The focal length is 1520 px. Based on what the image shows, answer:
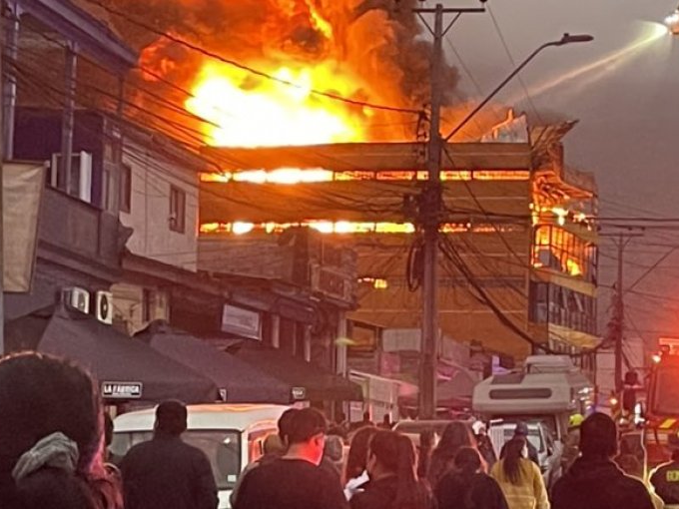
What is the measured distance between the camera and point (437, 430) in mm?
23409

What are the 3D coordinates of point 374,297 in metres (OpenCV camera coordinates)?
(1.83, 2.24, 78.34)

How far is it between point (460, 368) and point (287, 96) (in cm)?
2658

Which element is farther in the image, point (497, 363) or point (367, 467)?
point (497, 363)

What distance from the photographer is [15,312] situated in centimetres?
2094

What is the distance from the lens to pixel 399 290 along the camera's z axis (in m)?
78.4

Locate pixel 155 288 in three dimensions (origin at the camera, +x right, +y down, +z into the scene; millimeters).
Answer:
(-3575, 668, 29415)

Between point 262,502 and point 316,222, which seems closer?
point 262,502

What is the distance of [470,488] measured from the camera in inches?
373

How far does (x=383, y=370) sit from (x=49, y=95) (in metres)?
28.6

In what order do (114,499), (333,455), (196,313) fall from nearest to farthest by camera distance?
(114,499) < (333,455) < (196,313)

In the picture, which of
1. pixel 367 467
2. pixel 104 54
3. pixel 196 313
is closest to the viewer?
pixel 367 467

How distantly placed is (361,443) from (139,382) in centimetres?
821

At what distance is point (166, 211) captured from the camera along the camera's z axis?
31.6 metres

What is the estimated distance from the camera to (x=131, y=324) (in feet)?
94.1

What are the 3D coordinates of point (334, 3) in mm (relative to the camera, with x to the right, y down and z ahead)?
(-289, -13205, 79814)

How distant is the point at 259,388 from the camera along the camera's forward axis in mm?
23238

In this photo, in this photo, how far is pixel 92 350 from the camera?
60.3 feet

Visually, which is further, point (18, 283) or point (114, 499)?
point (18, 283)

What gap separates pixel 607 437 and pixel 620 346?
5326 centimetres

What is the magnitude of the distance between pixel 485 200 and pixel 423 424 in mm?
56400

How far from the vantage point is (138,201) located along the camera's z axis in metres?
29.9

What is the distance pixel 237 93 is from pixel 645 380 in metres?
50.9
